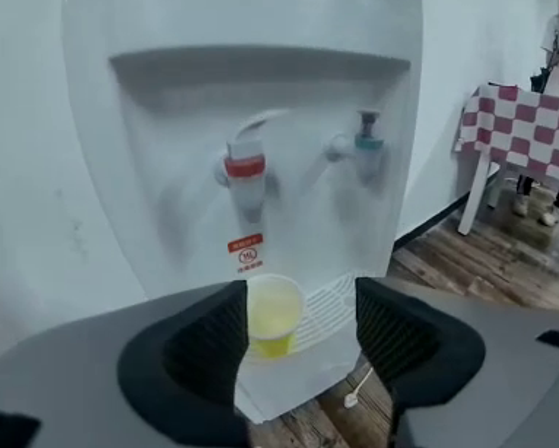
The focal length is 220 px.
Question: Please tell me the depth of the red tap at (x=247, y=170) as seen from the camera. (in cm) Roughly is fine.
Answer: The range from the camera to the red tap at (x=247, y=170) is 12 centimeters.

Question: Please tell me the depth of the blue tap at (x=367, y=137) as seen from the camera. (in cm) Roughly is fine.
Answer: The range from the camera to the blue tap at (x=367, y=137) is 15 centimeters.

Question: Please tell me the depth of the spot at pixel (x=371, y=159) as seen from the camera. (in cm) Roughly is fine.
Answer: The range from the camera to the spot at pixel (x=371, y=159) is 16 centimeters.

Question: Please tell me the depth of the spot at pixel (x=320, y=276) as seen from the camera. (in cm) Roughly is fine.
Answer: The range from the camera to the spot at pixel (x=320, y=276) is 29 centimeters.

